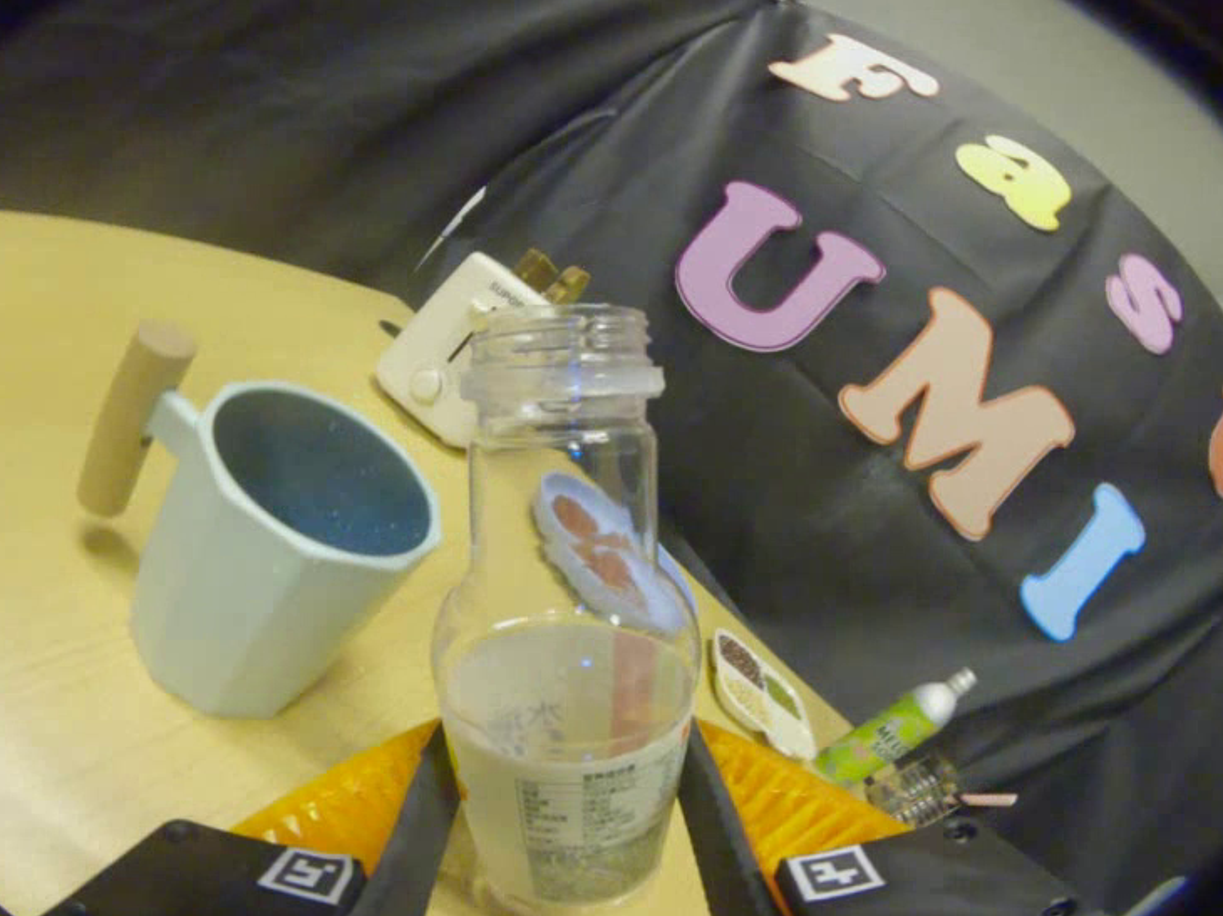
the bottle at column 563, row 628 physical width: 5.2 centimetres.
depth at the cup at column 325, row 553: 13.3 centimetres.
